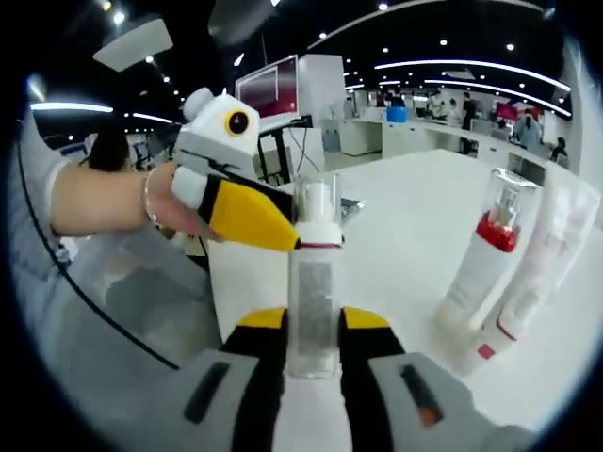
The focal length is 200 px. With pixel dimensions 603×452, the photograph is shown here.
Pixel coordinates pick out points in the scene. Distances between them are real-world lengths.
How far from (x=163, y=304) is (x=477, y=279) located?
1.099 ft

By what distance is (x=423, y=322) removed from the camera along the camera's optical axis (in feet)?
0.57

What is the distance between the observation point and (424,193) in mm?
440

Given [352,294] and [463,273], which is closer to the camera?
[463,273]

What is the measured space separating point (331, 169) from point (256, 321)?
3.15 metres

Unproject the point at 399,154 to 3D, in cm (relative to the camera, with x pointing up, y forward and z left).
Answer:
(101.9, 268.2, -134.8)

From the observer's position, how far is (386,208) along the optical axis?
1.300ft

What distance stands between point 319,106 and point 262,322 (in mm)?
4753

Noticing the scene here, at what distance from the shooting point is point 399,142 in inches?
101.84

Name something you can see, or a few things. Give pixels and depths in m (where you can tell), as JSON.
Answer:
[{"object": "slim frosted bottle", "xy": [313, 282], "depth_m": 0.101}, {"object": "white tube", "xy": [542, 273]}, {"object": "white table", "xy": [415, 217], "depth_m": 0.354}, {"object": "red-collared pump bottle", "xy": [485, 250]}]

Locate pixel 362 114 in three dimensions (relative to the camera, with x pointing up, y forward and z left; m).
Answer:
(2.011, 3.230, -0.949)

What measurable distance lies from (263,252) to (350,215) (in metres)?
0.18

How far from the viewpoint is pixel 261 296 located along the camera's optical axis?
241 millimetres

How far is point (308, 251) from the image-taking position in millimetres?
104

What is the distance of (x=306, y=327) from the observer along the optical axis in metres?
0.09

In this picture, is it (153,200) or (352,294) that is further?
(352,294)

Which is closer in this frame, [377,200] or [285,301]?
[285,301]

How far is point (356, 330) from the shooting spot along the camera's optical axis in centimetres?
8.3
